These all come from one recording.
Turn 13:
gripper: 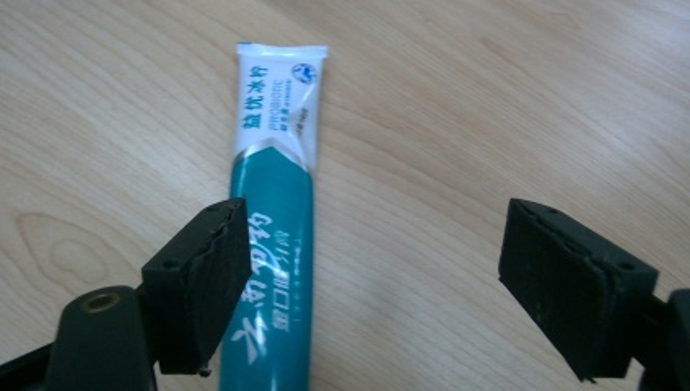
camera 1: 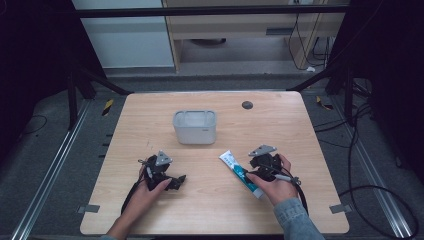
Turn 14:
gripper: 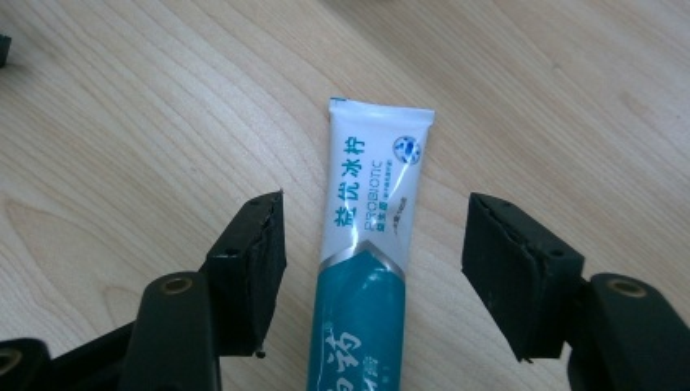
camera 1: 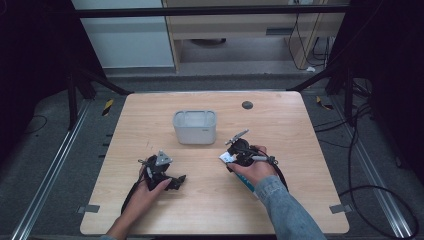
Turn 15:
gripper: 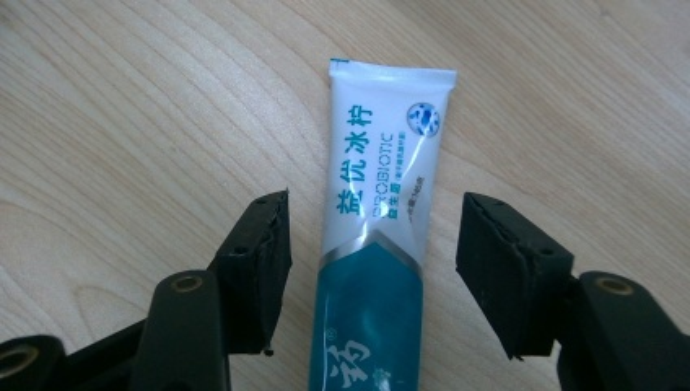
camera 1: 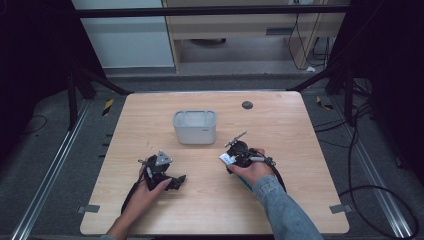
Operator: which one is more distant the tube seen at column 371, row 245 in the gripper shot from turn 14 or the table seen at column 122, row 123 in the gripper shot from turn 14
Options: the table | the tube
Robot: the table
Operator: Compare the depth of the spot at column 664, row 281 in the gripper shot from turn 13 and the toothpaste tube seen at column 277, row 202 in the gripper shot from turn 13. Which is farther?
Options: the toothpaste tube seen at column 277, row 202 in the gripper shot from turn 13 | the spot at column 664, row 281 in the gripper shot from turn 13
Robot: the spot at column 664, row 281 in the gripper shot from turn 13
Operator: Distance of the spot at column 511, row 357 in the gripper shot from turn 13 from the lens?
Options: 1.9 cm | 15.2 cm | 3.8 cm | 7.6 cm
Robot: 15.2 cm
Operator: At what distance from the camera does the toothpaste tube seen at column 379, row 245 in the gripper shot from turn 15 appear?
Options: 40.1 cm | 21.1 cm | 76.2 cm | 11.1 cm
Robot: 11.1 cm
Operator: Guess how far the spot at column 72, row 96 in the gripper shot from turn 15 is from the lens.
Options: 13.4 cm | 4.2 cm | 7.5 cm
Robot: 13.4 cm
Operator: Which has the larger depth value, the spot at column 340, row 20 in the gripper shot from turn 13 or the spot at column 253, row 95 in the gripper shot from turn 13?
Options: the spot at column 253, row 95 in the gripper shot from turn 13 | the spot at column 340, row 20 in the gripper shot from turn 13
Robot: the spot at column 340, row 20 in the gripper shot from turn 13
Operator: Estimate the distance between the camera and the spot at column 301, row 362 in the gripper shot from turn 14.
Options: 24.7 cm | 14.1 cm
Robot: 14.1 cm
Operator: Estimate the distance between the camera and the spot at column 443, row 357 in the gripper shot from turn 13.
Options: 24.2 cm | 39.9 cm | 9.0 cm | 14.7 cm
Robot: 14.7 cm
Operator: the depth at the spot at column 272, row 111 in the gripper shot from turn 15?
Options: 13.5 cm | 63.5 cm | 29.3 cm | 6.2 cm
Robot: 13.5 cm
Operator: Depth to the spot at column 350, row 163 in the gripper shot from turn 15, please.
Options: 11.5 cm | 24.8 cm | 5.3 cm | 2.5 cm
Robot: 11.5 cm
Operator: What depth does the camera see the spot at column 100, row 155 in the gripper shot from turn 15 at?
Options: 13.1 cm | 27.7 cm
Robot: 13.1 cm
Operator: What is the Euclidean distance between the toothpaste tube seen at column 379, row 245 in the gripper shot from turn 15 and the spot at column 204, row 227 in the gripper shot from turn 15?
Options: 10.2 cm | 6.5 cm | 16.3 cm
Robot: 6.5 cm
